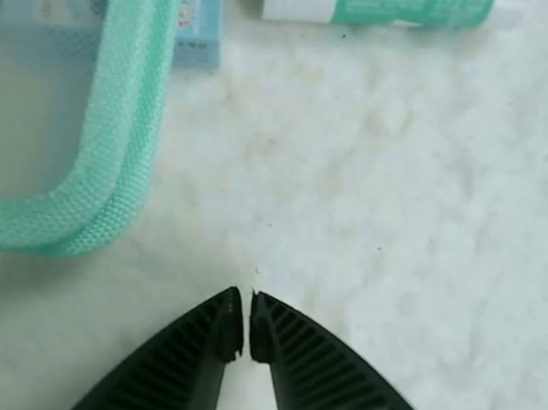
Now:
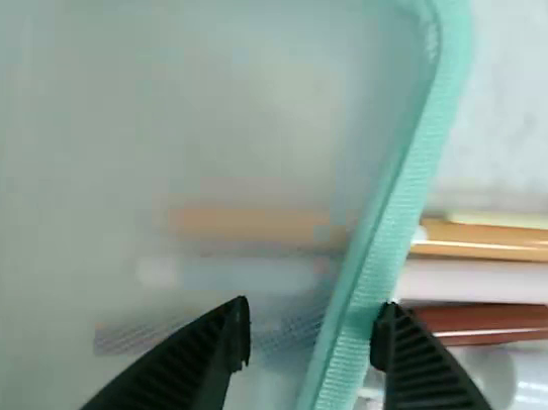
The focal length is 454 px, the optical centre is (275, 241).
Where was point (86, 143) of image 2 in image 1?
out of view
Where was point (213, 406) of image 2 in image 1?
on the gripper
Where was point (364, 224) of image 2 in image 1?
out of view
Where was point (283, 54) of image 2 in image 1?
out of view
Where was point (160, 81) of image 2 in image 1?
out of view
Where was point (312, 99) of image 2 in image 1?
out of view
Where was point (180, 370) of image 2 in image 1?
on the gripper
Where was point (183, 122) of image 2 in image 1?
out of view
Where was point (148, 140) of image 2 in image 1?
out of view
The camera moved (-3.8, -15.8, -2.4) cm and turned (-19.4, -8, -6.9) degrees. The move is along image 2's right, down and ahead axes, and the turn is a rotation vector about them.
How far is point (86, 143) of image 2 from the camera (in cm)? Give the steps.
Same point in image 1: out of view, so can't triangulate
Estimated depth ≈ 14.7 cm
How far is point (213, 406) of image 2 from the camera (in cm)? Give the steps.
Same point in image 1: it moves with the camera, so can't triangulate
Estimated depth ≈ 10.7 cm
